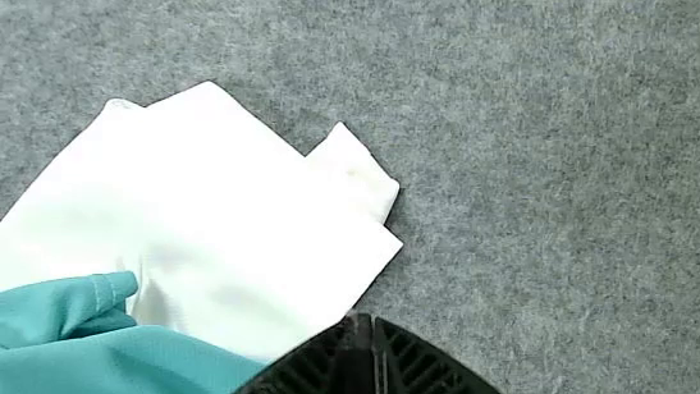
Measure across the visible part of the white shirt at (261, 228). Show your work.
Actual size ≈ 14.2 cm
Endpoints: (43, 170), (388, 262)
Size in pixels = √((388 - 43)² + (262 - 170)²) = 357 px
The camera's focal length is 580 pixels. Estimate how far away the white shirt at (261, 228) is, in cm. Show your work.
Depth = focal length · actual size / size in pixels = 580 · 14.2 / 357 = 23.1 cm
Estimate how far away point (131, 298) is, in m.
0.23
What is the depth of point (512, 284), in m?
0.25
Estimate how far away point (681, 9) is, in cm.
24.4
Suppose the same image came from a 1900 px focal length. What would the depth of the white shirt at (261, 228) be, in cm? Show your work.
Depth = focal length · actual size / size in pixels = 1900 · 14.2 / 357 = 75.6 cm
